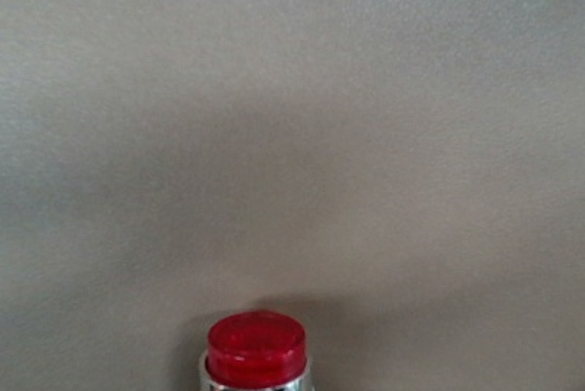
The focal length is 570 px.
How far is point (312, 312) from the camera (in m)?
0.150
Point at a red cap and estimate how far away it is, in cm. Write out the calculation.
Position in the image: (255, 347)
Opposite edges: (208, 349), (304, 349)
Size in pixels = 304 - 208 = 96 px
Actual size: about 2.2 cm
Depth = focal length * actual size / size in pixels = 570 * 2.2 / 96 = 13.1 cm
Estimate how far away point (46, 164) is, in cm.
13.6
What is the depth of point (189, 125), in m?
0.134
